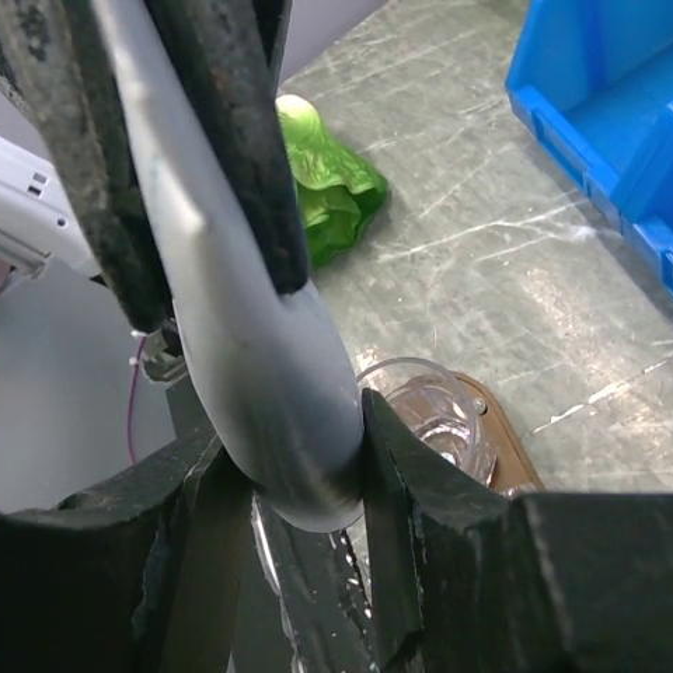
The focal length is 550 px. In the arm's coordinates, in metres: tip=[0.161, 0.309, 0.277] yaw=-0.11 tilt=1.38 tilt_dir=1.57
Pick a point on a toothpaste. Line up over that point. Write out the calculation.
Toothpaste: pixel (237, 302)
Going straight down, the gripper lands at: (517, 526)
Offset right in the picture ≈ 0.033 m (measured parallel to the ground, though from here the point appears left of the landing spot)
Offset up in the picture ≈ -0.015 m (measured parallel to the ground, though from here the point appears above the landing spot)
Picture right, in the arm's axes = (cos(yaw), sin(yaw)) = (cos(-0.11), sin(-0.11)) = (0.994, -0.110)
Picture up, in the arm's axes = (-sin(yaw), cos(yaw)) = (0.110, 0.994)
Move = offset right × picture right + offset up × picture up = 0.033 × (0.994, -0.110) + (-0.015) × (0.110, 0.994) = (0.031, -0.019) m
Target = tip + move = (0.161, 0.309) + (0.031, -0.019) = (0.192, 0.290) m
Length of the move = √(0.031² + (-0.019)²) = 0.036 m
Already lined up (within 0.02 m)? 0.036 ≥ 0.02, so no
